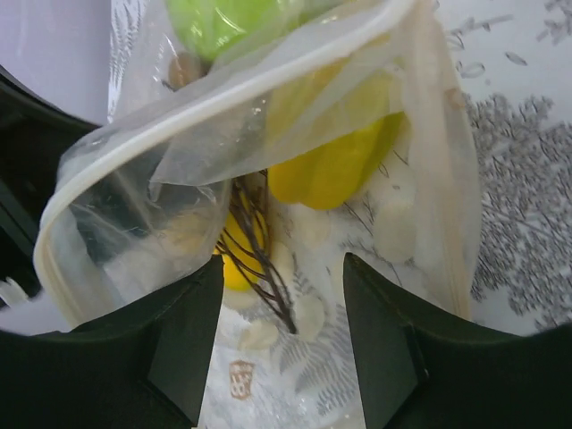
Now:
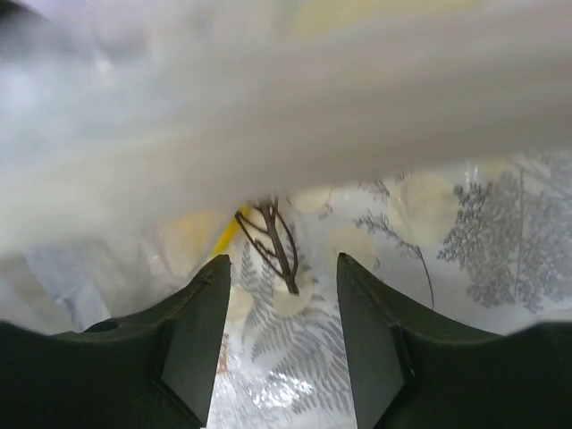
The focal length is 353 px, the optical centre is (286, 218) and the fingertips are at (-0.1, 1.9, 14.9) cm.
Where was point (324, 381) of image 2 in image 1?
[338, 384]
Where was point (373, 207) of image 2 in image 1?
[350, 232]
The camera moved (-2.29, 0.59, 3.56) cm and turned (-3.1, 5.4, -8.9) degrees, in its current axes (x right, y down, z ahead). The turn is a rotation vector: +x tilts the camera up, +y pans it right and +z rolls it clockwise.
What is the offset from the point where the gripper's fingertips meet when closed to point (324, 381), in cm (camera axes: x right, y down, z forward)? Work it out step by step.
In image 1: (338, 384)
Lens distortion: small
With the camera's turn undone = (338, 384) rotated by (3.1, -5.4, 8.9) degrees = (280, 364)
Disparity in x = 280 - 324 = -44 px
Pixels from centre = 280 - 286 = -6 px
Depth = (focal length * move right - pixels from centre * move ahead) / disparity = (353 * (-2.29) - (-6) * 3.56) / (-44) = (-808.37 - (-21.36)) / (-44) = -787.01 / (-44) = 17.9 cm
Right of the camera = (x - centre x) * depth / focal length = (324 - 286) * 17.9 / 353 = 1.9 cm
Down from the camera = (y - centre y) * depth / focal length = (381 - 218) * 17.9 / 353 = 8.3 cm
Offset = (right, down, depth) - fingertips = (1.9, 8.3, 17.9) - (-0.1, 1.9, 14.9) = (2.0, 6.4, 3.0) cm
If I closed now, would that point be between the fingertips? no
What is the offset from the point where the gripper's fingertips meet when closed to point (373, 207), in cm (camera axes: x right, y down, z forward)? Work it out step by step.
In image 1: (350, 232)
Lens distortion: small
With the camera's turn undone = (350, 232) rotated by (3.1, -5.4, 8.9) degrees = (315, 220)
Disparity in x = 315 - 373 = -58 px
Pixels from centre = 315 - 286 = 29 px
Depth = (focal length * move right - pixels from centre * move ahead) / disparity = (353 * (-2.29) - 29 * 3.56) / (-58) = (-808.37 - 103.24) / (-58) = -911.61 / (-58) = 15.7 cm
Right of the camera = (x - centre x) * depth / focal length = (373 - 286) * 15.7 / 353 = 3.9 cm
Down from the camera = (y - centre y) * depth / focal length = (207 - 218) * 15.7 / 353 = -0.5 cm
Offset = (right, down, depth) - fingertips = (3.9, -0.5, 15.7) - (-0.1, 1.9, 14.9) = (4.0, -2.4, 0.8) cm
If I closed now, would that point be between the fingertips? no
